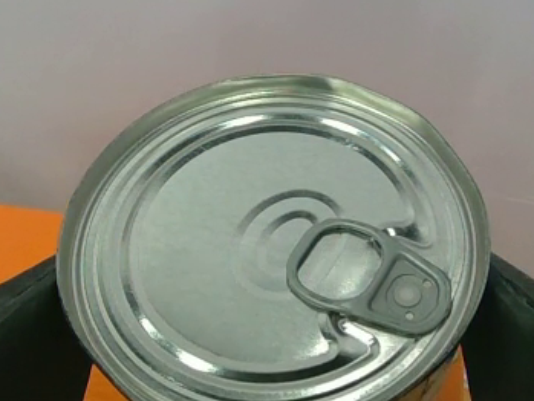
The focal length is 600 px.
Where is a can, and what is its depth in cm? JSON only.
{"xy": [274, 257], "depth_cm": 11.4}
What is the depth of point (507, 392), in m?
0.107
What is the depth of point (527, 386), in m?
0.098
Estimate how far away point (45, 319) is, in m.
0.109
